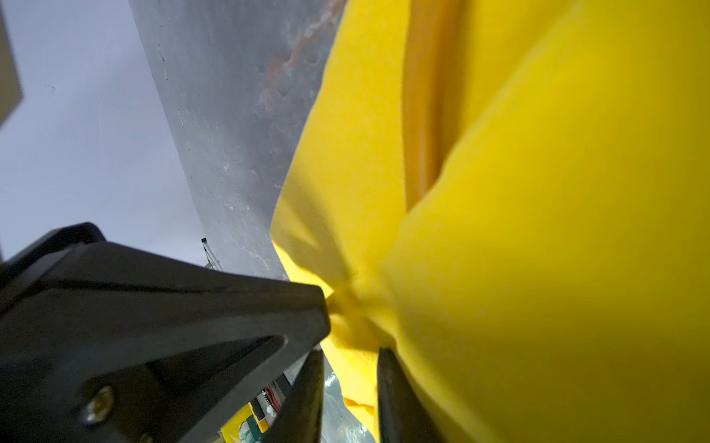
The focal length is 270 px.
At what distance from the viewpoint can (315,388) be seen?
0.080 metres

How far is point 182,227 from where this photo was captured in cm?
53.6

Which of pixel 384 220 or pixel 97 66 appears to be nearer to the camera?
pixel 384 220

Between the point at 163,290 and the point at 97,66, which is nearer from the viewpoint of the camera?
the point at 163,290

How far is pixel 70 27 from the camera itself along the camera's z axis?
1.183 feet

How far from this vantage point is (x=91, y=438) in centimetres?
6.9

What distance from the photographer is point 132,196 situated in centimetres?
46.9

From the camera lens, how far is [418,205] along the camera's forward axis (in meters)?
0.061

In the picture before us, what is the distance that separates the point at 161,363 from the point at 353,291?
0.230 feet

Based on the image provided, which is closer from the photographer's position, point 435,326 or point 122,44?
point 435,326

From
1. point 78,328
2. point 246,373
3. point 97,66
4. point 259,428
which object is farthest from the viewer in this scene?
point 259,428

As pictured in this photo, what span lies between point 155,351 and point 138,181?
0.526 metres

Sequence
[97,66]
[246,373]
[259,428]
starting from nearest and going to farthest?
[246,373] → [97,66] → [259,428]

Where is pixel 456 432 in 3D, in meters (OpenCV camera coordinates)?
(0.026, 0.051, 0.071)

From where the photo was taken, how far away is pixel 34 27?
1.130ft

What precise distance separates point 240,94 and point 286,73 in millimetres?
55

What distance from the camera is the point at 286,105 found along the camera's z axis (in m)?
0.100

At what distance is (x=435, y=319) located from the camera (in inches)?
2.64

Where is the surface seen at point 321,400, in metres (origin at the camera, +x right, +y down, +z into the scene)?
(-0.010, 0.050, 0.081)

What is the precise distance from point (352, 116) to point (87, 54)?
1.764 ft

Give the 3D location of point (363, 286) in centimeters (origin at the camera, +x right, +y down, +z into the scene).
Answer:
(0.3, 2.0, 9.1)

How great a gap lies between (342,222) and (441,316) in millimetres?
41

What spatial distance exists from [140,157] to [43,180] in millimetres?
128
